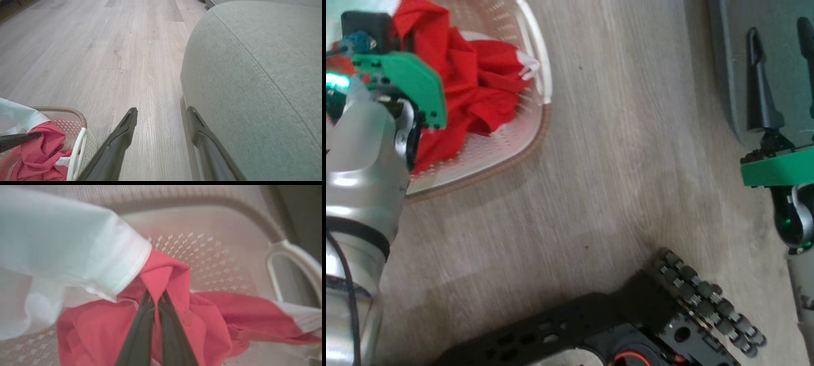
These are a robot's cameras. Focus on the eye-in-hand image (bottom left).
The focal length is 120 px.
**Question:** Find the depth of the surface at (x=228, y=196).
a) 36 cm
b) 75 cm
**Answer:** a

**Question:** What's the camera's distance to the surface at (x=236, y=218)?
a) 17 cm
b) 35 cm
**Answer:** b

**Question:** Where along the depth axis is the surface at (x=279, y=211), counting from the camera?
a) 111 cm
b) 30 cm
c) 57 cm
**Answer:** b

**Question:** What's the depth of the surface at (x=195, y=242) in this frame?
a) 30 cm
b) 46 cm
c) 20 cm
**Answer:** a

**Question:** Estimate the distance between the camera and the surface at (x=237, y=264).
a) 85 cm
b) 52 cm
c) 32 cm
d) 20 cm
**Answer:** c

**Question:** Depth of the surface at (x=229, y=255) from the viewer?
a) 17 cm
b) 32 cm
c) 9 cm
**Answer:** b

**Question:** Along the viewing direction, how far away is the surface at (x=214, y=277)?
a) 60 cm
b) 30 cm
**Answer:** b

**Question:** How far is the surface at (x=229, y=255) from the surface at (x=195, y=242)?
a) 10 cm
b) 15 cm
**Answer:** a

